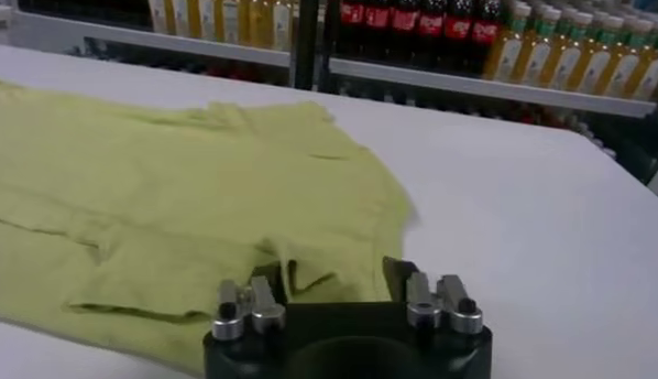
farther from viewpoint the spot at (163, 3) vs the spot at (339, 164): The spot at (163, 3).
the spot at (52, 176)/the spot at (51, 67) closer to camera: The spot at (52, 176).
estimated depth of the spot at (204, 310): 9.1 in.
